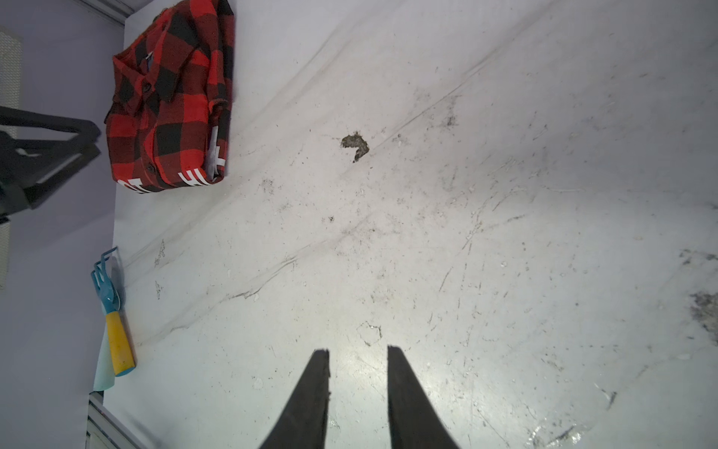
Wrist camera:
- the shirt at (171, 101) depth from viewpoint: 33 cm.
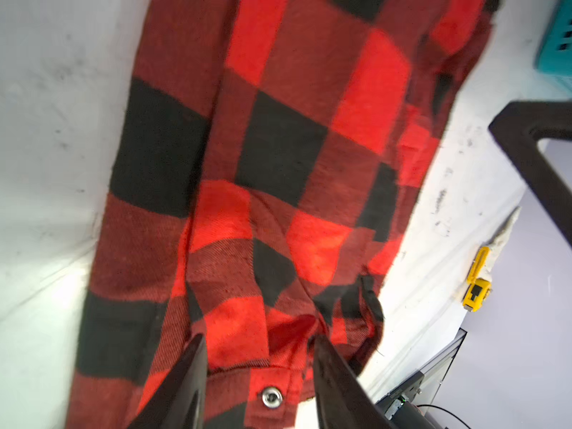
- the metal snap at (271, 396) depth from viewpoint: 15 cm.
